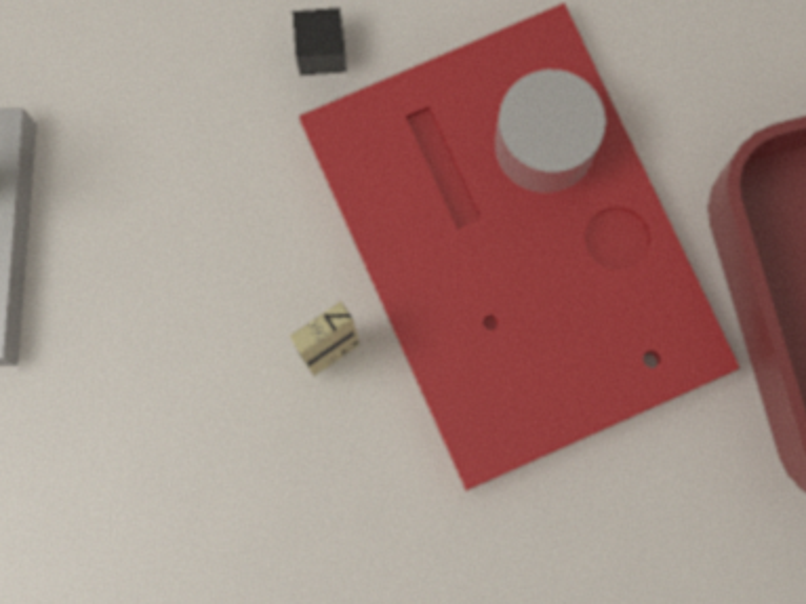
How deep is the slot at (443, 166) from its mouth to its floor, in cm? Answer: Around 0.4 cm.
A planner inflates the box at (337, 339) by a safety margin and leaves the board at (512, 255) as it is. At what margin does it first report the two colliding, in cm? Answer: Around 1.4 cm.
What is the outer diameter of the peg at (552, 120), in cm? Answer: Around 3.8 cm.
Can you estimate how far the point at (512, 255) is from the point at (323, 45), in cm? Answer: Around 10.6 cm.
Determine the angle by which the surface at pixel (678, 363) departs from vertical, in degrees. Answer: Around 90 deg.
